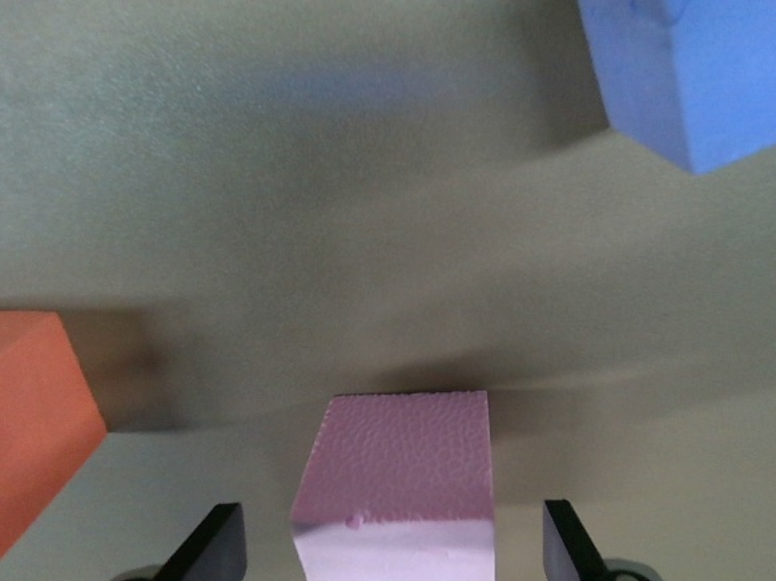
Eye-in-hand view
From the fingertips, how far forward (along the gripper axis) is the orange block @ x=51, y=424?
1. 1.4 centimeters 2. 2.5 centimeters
2.

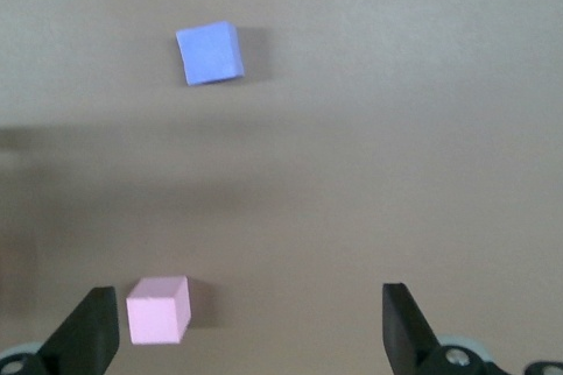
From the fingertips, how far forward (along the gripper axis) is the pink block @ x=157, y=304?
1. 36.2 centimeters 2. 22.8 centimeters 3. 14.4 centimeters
1.

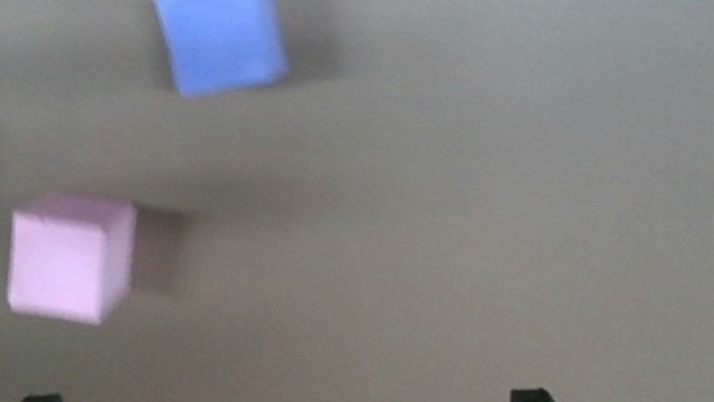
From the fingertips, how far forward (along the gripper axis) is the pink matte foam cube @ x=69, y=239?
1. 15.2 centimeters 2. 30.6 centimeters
2.

